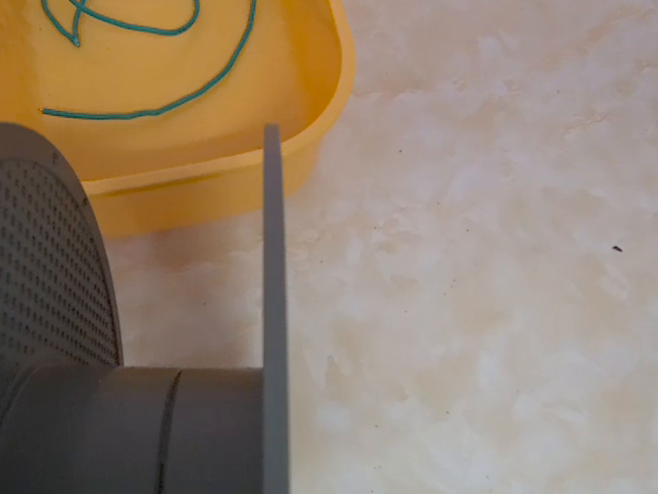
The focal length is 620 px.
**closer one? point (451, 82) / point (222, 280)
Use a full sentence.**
Between point (451, 82) and point (222, 280), the one that comes first in depth is point (222, 280).

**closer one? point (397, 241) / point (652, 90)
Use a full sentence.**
Between point (397, 241) and point (652, 90), the one that comes first in depth is point (397, 241).

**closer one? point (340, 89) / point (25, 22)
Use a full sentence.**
Between point (340, 89) and point (25, 22), the one that comes first in depth is point (340, 89).

